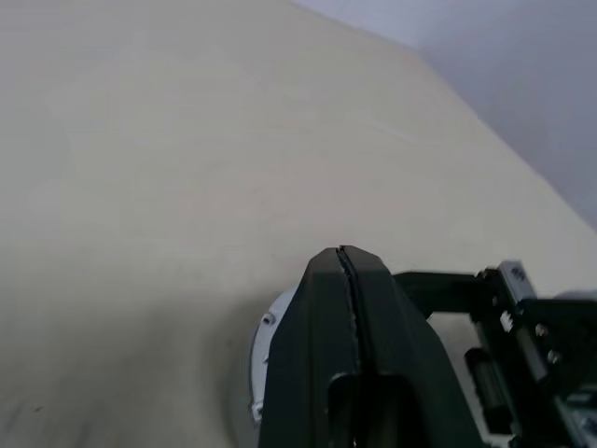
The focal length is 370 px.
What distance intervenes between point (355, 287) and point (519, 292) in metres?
0.113

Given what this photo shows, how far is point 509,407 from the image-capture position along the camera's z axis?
0.447ft

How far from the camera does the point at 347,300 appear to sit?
2.72 inches

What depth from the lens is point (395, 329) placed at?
6.2cm

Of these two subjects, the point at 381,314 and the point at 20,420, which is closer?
the point at 381,314

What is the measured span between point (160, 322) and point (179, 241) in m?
0.046

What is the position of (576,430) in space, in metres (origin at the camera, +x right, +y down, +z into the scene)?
(0.090, 0.067, 0.118)

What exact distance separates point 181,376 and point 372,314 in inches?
4.36

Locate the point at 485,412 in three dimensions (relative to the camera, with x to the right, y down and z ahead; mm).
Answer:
(75, 74, 145)

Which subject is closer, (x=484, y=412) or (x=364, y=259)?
(x=364, y=259)

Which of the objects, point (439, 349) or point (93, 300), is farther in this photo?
point (93, 300)

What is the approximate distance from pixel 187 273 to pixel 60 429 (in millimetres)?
77

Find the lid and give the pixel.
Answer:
[266, 346]

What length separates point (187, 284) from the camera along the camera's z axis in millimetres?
174

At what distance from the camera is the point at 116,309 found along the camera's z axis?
153 mm

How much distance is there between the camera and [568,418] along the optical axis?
12.0cm

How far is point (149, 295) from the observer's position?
0.533 ft

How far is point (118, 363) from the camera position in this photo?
14.0 centimetres
